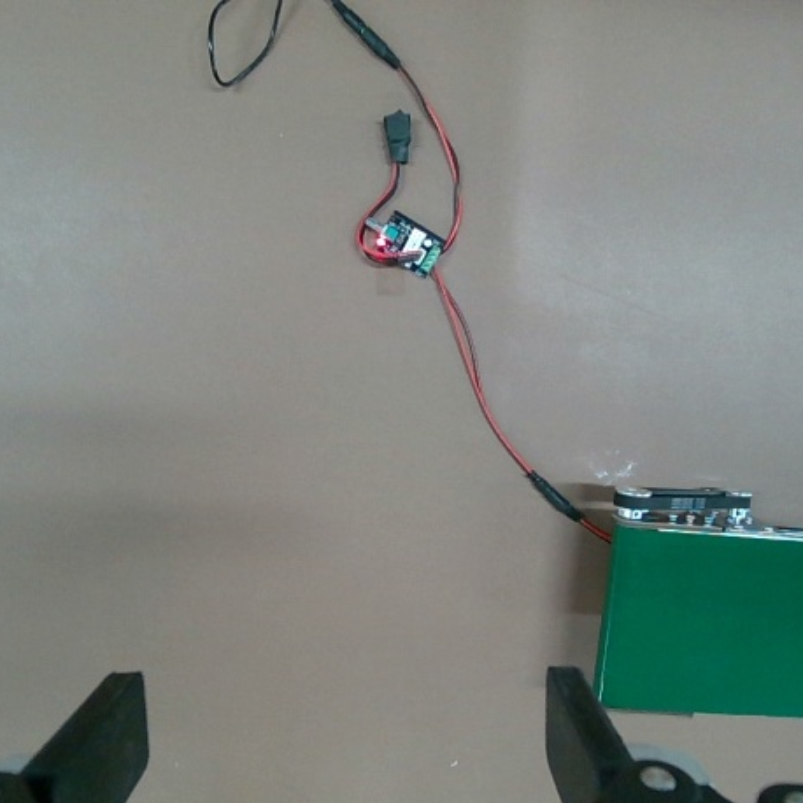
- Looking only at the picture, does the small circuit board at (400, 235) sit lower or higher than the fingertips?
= higher
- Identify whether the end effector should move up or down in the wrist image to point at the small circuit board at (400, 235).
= up
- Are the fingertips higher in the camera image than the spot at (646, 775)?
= yes
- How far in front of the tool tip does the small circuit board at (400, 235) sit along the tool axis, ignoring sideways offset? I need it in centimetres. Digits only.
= 39.7
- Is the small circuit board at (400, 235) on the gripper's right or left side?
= right
